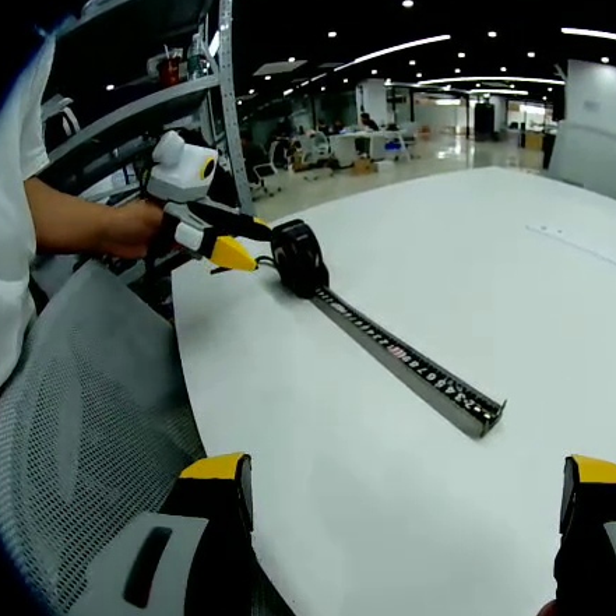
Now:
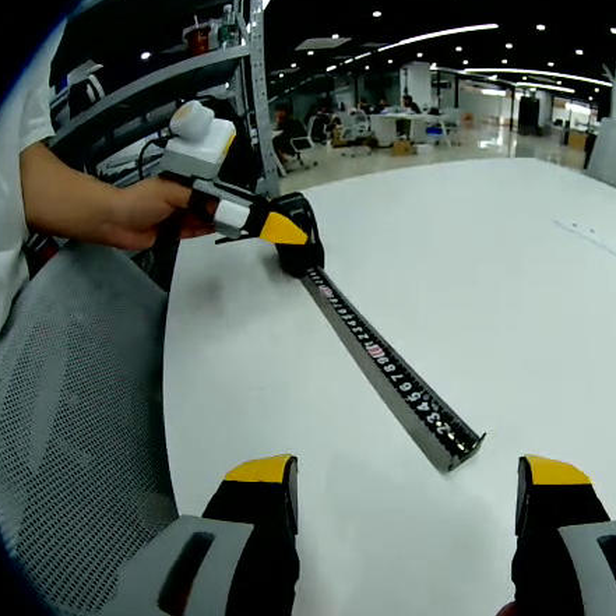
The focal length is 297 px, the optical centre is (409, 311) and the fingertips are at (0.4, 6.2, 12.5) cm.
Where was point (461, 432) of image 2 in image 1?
[485, 404]
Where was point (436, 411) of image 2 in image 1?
[461, 391]
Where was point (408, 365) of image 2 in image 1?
[429, 359]
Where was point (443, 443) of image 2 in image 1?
[473, 415]
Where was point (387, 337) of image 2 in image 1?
[404, 339]
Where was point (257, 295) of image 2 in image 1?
[269, 316]
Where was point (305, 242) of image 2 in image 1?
[312, 265]
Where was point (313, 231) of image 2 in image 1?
[318, 255]
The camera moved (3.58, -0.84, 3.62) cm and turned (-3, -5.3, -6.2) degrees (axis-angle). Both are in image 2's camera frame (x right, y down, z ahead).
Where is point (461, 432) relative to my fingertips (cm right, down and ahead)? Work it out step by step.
Match in image 1: (485, 404)
Lens distortion: small
Corrected for the turn = (485, 404) rotated by (3, 5.3, 6.2) degrees = (504, 399)
Parallax in x = 504 - 461 = 43 px
Pixels from centre = 504 - 409 = 95 px
Depth = (focal length * move right - pixels from centre * move ahead) / parallax = (297 * 3.58 - 95 * 3.62) / 43 = (1063.26 - 343.9) / 43 = 719.36 / 43 = 16.7 cm
Right of the camera ≈ 3.1 cm
Down from the camera ≈ 7.3 cm
From the fingertips = (right, down, depth) - fingertips = (3.1, 7.3, 16.7) - (0.4, 6.2, 12.5) = (2.7, 1.1, 4.2) cm
Would the fingertips close on that exact spot? no
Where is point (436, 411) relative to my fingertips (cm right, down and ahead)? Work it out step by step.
Match in image 1: (461, 391)
Lens distortion: small
Corrected for the turn = (461, 391) rotated by (3, 5.3, 6.2) degrees = (481, 383)
Parallax in x = 481 - 436 = 45 px
Pixels from centre = 481 - 409 = 72 px
Depth = (focal length * move right - pixels from centre * move ahead) / parallax = (297 * 3.58 - 72 * 3.62) / 45 = (1063.26 - 260.64) / 45 = 802.62 / 45 = 17.8 cm
Right of the camera ≈ 1.7 cm
Down from the camera ≈ 6.3 cm
From the fingertips = (right, down, depth) - fingertips = (1.7, 6.3, 17.8) - (0.4, 6.2, 12.5) = (1.3, 0.1, 5.3) cm
Would the fingertips close on that exact spot? no
